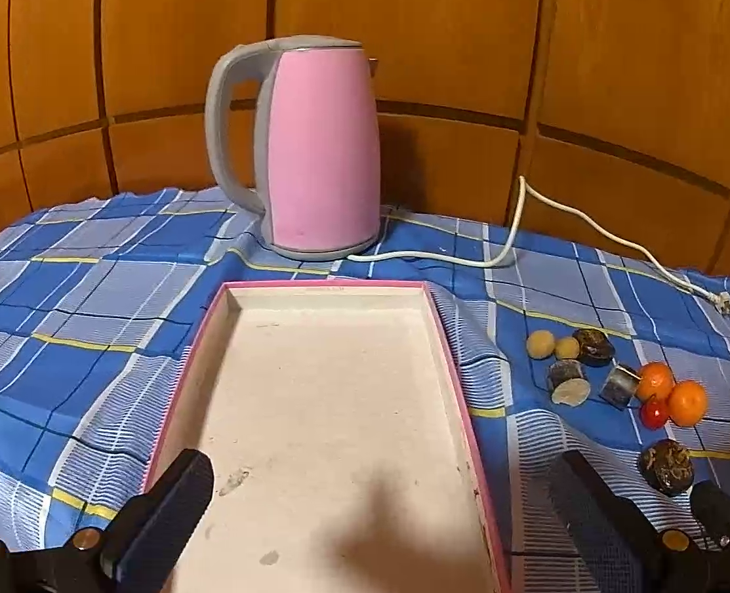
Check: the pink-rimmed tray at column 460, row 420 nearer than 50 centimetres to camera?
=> yes
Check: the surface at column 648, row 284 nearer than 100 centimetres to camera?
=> yes
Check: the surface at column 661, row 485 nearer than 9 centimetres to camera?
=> no
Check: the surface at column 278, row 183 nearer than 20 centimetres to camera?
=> no
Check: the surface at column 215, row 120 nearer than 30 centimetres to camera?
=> no
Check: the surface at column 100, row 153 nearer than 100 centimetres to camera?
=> yes
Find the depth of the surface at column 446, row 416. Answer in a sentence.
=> The estimated depth of the surface at column 446, row 416 from the camera is 27.2 centimetres.
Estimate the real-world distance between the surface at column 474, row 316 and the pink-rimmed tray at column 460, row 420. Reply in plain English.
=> Straight-line distance, the surface at column 474, row 316 to the pink-rimmed tray at column 460, row 420: 15.4 centimetres.
